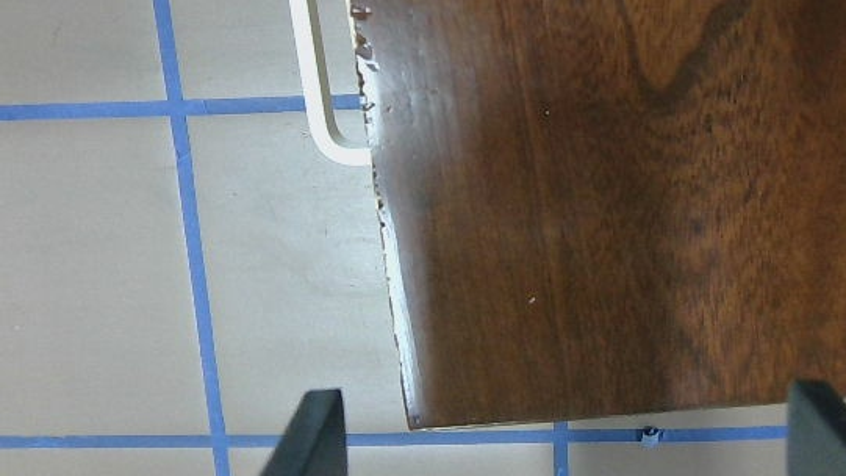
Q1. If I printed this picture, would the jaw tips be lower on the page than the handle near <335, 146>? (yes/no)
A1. Yes.

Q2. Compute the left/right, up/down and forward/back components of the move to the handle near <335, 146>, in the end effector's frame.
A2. Left: 3.3 inches, then up: 1.5 inches, then forward: 5.8 inches.

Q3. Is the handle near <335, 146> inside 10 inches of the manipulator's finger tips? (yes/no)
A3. Yes.

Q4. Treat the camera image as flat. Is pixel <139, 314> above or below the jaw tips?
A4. Above.

